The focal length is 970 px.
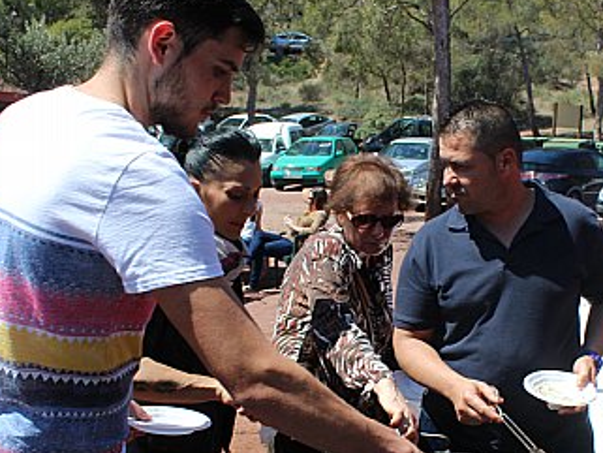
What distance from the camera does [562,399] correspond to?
303 centimetres

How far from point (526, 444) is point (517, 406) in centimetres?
27

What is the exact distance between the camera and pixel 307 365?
11.2 ft

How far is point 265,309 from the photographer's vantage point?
11.8 m

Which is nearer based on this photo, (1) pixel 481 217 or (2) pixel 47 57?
(1) pixel 481 217

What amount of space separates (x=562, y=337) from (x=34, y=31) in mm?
37922

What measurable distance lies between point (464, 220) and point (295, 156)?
23.5 m

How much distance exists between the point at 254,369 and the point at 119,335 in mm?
276

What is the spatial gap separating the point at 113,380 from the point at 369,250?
1.67 m

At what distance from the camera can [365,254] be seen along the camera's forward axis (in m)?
3.46

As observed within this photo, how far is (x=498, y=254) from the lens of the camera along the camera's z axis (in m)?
3.47

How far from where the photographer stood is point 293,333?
3.37 meters

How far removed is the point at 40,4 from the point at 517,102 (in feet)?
78.1

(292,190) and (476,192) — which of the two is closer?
(476,192)

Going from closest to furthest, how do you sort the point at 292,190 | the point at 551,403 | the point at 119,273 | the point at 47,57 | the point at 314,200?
the point at 119,273 → the point at 551,403 → the point at 314,200 → the point at 292,190 → the point at 47,57

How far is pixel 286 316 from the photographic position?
11.2ft

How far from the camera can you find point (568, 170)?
20.8 m

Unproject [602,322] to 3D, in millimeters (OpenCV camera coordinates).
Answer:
(1155, 367, 3620)

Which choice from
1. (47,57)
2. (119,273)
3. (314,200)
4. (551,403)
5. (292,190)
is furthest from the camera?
(47,57)

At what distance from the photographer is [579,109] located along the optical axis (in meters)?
37.4

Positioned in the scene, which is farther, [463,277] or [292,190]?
[292,190]

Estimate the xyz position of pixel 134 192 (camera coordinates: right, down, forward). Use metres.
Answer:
(-0.28, -0.06, 1.70)

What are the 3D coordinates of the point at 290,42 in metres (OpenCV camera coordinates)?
(-0.37, -6.74, 36.21)
